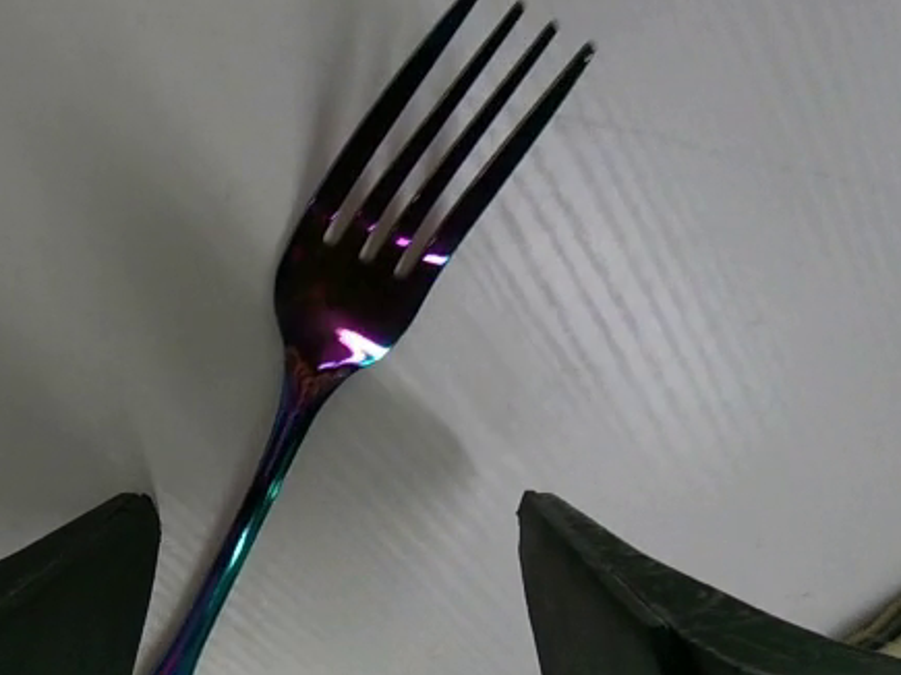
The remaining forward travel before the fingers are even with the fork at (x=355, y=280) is 1.0 inches.
